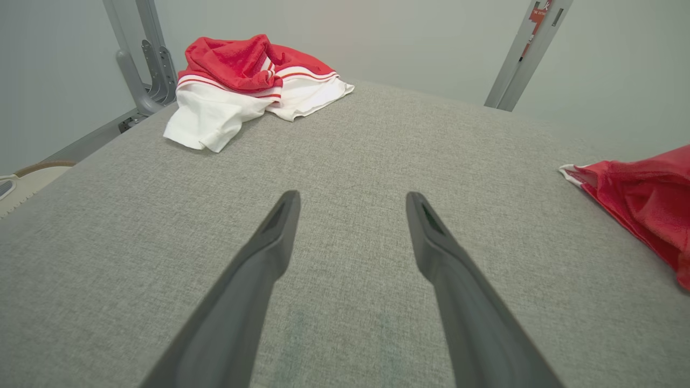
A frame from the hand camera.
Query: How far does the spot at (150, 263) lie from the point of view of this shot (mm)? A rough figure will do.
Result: The z-distance from the camera to the spot at (150, 263) is 165 mm.
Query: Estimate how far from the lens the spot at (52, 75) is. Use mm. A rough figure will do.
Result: Looking through the camera, the spot at (52, 75) is about 547 mm away.
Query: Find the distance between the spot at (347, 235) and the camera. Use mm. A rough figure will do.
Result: The spot at (347, 235) lies at roughly 190 mm from the camera.
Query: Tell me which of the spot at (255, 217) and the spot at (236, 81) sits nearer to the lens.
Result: Measured from the camera, the closer of the spot at (255, 217) and the spot at (236, 81) is the spot at (255, 217).
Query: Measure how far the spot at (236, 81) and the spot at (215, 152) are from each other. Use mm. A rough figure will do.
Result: The segment joining the spot at (236, 81) and the spot at (215, 152) has a length of 100 mm.
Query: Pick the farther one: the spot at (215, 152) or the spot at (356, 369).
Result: Depth comparison of the spot at (215, 152) and the spot at (356, 369): the farther is the spot at (215, 152).
